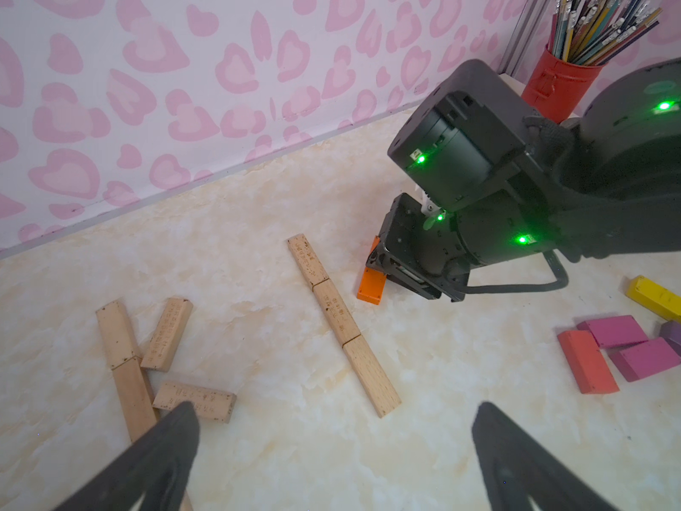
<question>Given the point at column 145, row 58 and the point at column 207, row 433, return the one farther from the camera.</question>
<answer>point at column 145, row 58</answer>
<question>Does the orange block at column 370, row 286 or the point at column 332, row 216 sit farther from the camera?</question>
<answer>point at column 332, row 216</answer>
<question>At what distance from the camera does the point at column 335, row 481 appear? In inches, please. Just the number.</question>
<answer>10.3</answer>
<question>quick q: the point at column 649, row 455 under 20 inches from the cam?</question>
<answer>yes</answer>
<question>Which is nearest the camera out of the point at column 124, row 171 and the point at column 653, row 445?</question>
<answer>point at column 653, row 445</answer>
